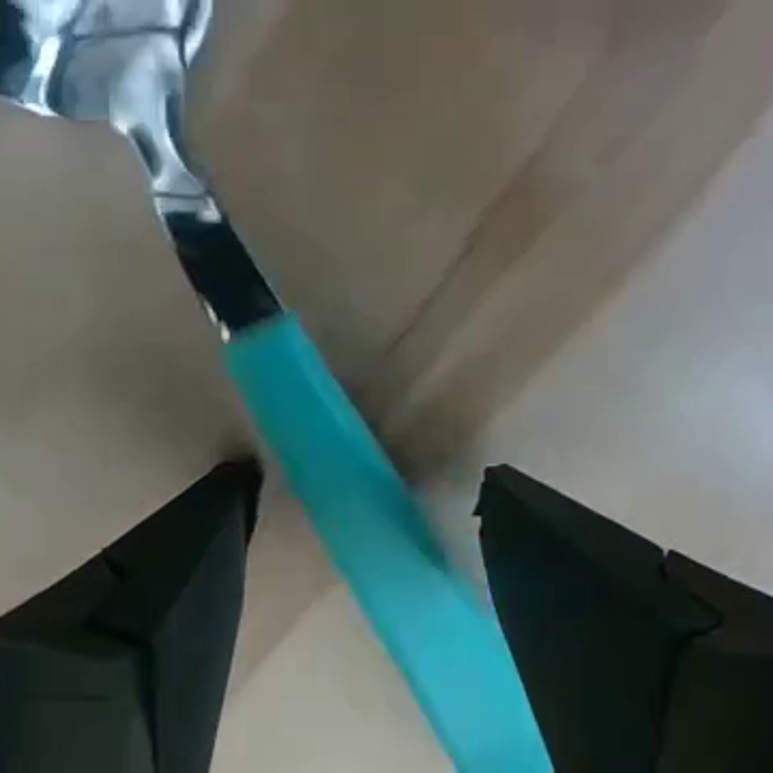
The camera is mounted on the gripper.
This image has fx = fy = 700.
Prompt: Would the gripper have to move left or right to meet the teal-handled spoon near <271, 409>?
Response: left

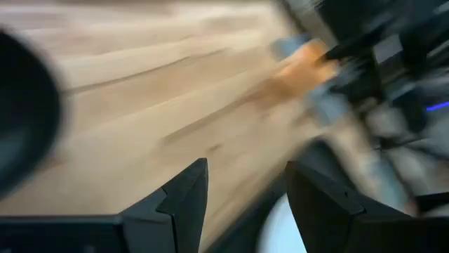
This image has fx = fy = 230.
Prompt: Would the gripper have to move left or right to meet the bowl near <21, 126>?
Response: left

